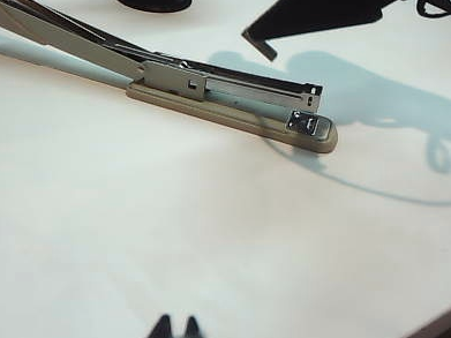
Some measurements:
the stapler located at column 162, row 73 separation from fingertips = 12.0 inches
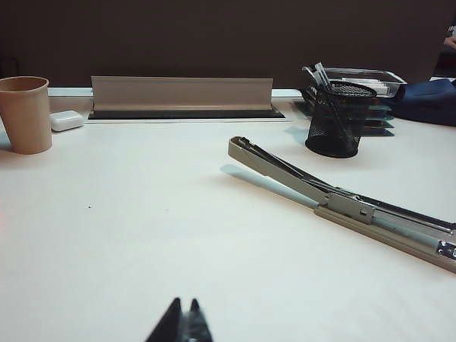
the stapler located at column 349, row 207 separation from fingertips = 12.8 inches
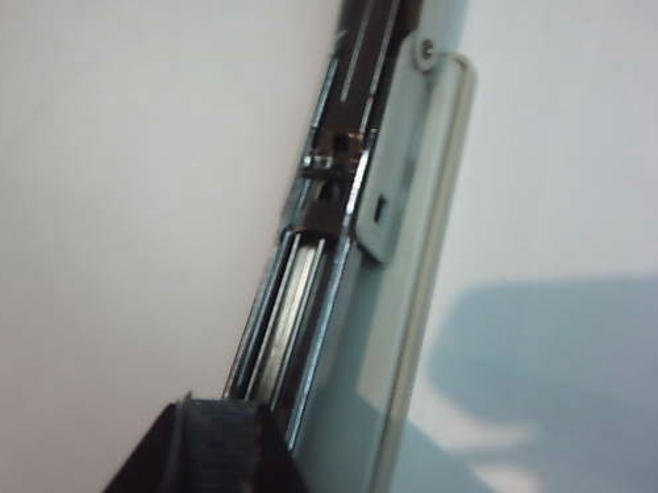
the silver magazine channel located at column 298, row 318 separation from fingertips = 1.1 inches
